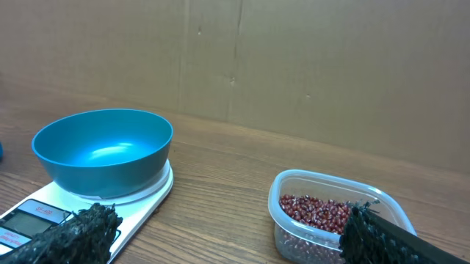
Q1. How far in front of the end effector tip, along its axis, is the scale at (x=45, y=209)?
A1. 15.2 cm

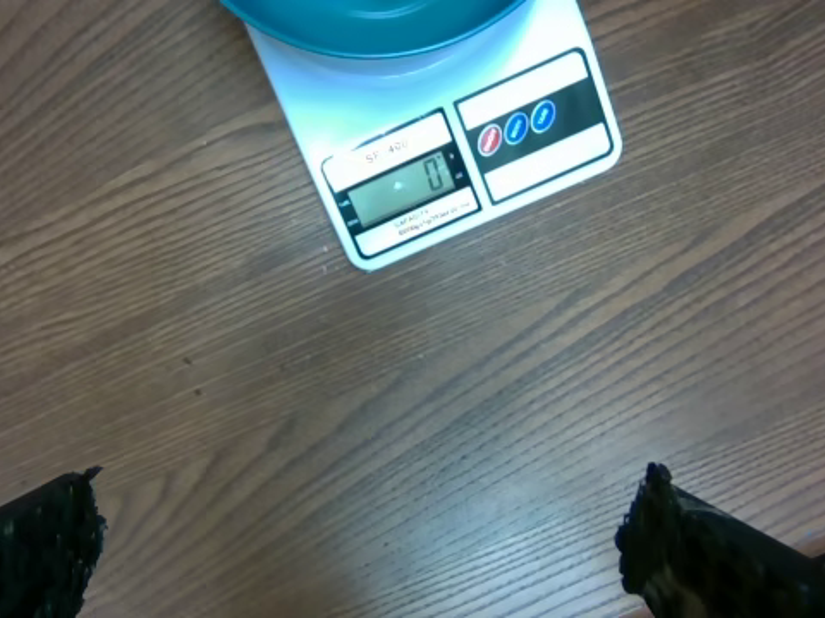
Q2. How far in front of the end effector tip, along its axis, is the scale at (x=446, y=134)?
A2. 22.0 cm

